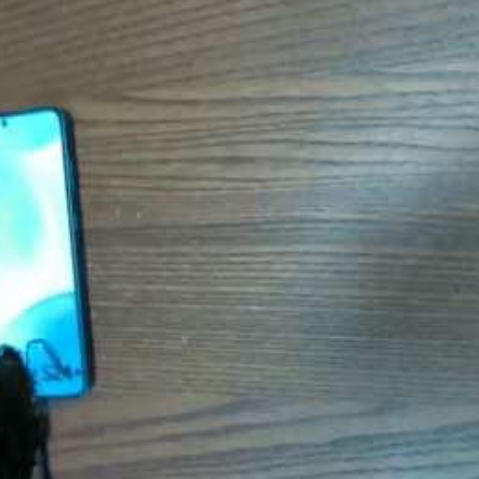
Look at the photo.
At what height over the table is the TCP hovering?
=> 8.0 inches
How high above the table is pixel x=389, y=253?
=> 0.0 inches
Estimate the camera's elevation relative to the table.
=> 11.7 inches
